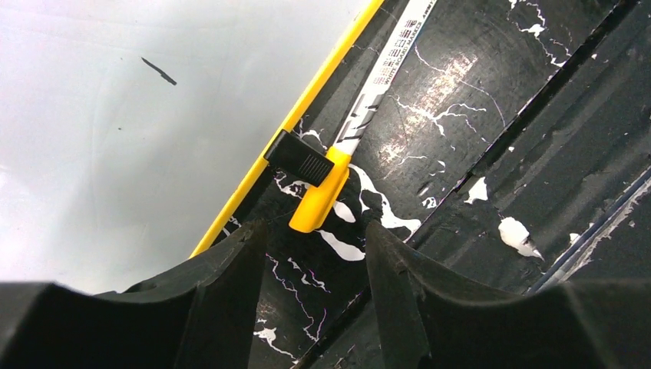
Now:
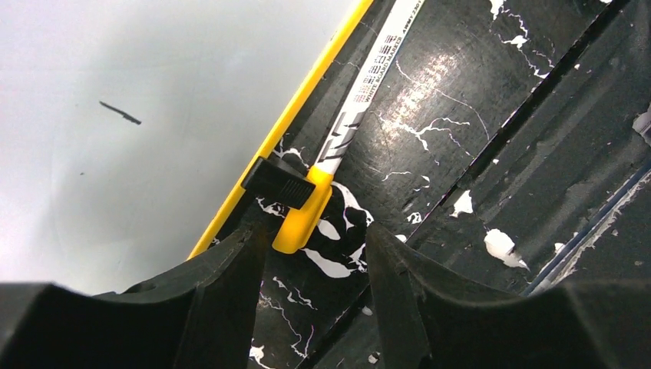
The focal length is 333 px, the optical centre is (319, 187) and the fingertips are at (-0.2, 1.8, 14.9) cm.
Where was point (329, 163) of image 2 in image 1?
[348, 143]
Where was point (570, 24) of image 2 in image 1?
[588, 14]
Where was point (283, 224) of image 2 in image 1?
[301, 203]
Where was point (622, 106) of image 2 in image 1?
[640, 96]
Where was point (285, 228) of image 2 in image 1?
[302, 207]
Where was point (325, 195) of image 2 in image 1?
[342, 176]
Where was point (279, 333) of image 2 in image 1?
[292, 315]
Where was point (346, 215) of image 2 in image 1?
[362, 198]
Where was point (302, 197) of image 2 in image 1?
[320, 175]
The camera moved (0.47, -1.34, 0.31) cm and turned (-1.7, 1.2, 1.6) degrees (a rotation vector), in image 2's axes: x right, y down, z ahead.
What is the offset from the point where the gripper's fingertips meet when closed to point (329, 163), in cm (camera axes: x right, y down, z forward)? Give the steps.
Match in image 1: (348, 143)
Lens distortion: small
With the camera's turn undone = (348, 143) rotated by (1.7, -1.2, -1.6) degrees = (340, 132)
Shift in y = 132 − 163 = -31 px
Pixels from centre = 132 − 187 = -55 px
Depth = (focal length × move down − pixels from centre × move ahead) ÷ shift = (333 × (-1.34) − (-55) × 0.31) ÷ (-31) = (-446.22 − (-17.05)) ÷ (-31) = -429.17 ÷ (-31) = 13.8 cm
Right of the camera = (x − centre x) × depth ÷ focal length = (329 − 319) × 13.8 ÷ 333 = 0.4 cm
Down from the camera = (y − centre y) × depth ÷ focal length = (163 − 187) × 13.8 ÷ 333 = -1.0 cm
From the fingertips = (right, down, depth) − fingertips = (0.4, -1.0, 13.8) − (-0.2, 1.8, 14.9) = (0.6, -2.8, -1.1) cm
Would closing now pinch that exact spot? no
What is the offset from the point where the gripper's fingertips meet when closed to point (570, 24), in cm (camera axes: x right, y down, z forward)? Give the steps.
Match in image 1: (588, 14)
Lens distortion: small
With the camera's turn undone = (588, 14) rotated by (1.7, -1.2, -1.6) degrees = (576, -3)
Shift in y = -3 − 24 = -27 px
Pixels from centre = -3 − 187 = -190 px
Depth = (focal length × move down − pixels from centre × move ahead) ÷ shift = (333 × (-1.34) − (-190) × 0.31) ÷ (-27) = (-446.22 − (-58.9)) ÷ (-27) = -387.32 ÷ (-27) = 14.3 cm
Right of the camera ≈ 11.0 cm
Down from the camera ≈ -7.1 cm
From the fingertips = (right, down, depth) − fingertips = (11.0, -7.1, 14.3) − (-0.2, 1.8, 14.9) = (11.2, -8.9, -0.6) cm
Would closing now pinch that exact spot? no
